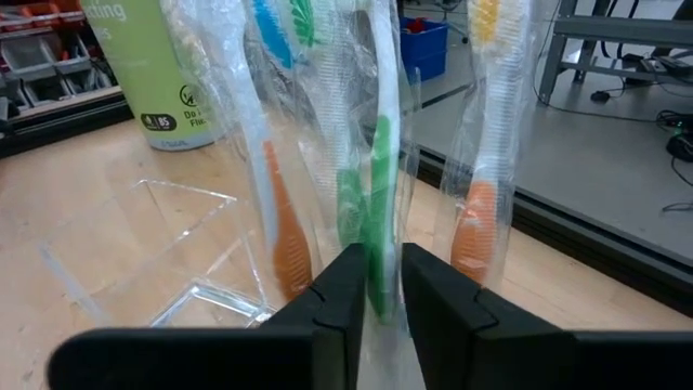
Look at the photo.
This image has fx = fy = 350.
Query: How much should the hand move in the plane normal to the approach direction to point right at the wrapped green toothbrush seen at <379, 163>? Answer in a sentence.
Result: You point straight at the wrapped green toothbrush seen at <379, 163> after moving 0.2 cm left and 3.0 cm up.
